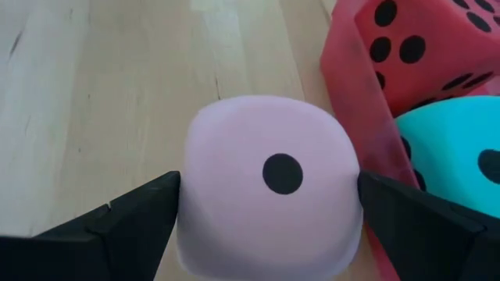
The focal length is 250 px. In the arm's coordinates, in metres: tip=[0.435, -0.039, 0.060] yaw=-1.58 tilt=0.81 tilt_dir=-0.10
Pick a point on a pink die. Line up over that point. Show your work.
Pink die: pixel (269, 222)
Spot straight below the gripper: (273, 181)
Offset right in the picture ≈ -0.003 m
Offset up in the picture ≈ -0.017 m
Picture right, in the arm's axes = (cos(yaw), sin(yaw)) = (cos(-1.58), sin(-1.58)) = (-0.009, -1.000)
Picture up, in the arm's axes = (-sin(yaw), cos(yaw)) = (1.000, -0.009)
Move = offset right * picture right + offset up * picture up = -0.003 * (-0.009, -1.000) + (-0.017) * (1.000, -0.009) = (-0.017, 0.003) m
Goal = tip + move = (0.435, -0.039) + (-0.017, 0.003) = (0.418, -0.036) m
Distance to move = sqrt((-0.017)^2 + 0.003^2) = 0.017 m
Lined up to begin with (within 0.02 m)? 0.017 < 0.02, so yes
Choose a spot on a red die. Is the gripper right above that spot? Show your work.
Red die: pixel (431, 39)
Spot straight below the gripper: (273, 181)
Offset right in the picture ≈ 0.100 m
Offset up in the picture ≈ 0.091 m
Picture right, in the arm's axes = (cos(yaw), sin(yaw)) = (cos(-1.58), sin(-1.58)) = (-0.009, -1.000)
Picture up, in the arm's axes = (-sin(yaw), cos(yaw)) = (1.000, -0.009)
Move = offset right * picture right + offset up * picture up = 0.100 * (-0.009, -1.000) + 0.091 * (1.000, -0.009) = (0.090, -0.101) m
Goal = tip + move = (0.435, -0.039) + (0.090, -0.101) = (0.525, -0.140) m
Distance to move = sqrt(0.090^2 + (-0.101)^2) = 0.135 m
Lined up (within 0.02 m)? 0.135 >= 0.02, so no
